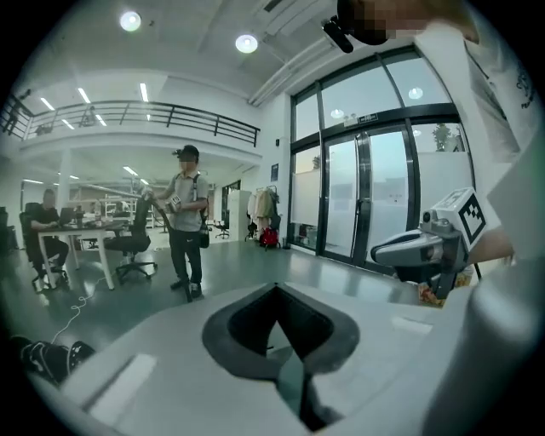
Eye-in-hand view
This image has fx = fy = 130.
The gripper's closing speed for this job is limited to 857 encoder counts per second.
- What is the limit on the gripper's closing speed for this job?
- 857 encoder counts per second.
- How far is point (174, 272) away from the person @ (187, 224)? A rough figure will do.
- 1.0 m
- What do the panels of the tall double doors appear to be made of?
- The door panels appear to be made of glass.
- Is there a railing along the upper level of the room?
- Yes, there is.
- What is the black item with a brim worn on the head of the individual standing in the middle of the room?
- It is a cap.
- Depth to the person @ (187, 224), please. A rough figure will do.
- 1.1 m
